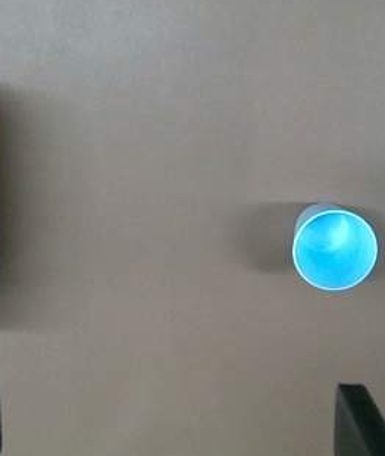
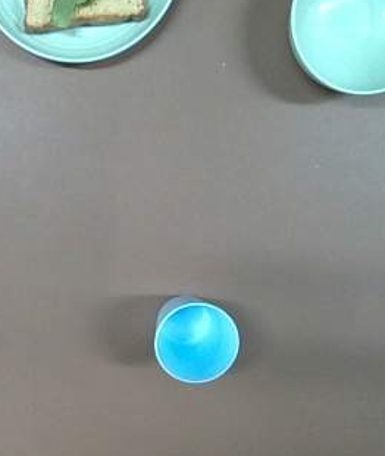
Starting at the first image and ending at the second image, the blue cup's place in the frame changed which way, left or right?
left
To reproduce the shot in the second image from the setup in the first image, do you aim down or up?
up
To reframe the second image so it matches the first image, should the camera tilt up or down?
down
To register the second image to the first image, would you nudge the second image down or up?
up
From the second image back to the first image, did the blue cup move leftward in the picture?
no
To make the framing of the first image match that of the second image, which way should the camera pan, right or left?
right
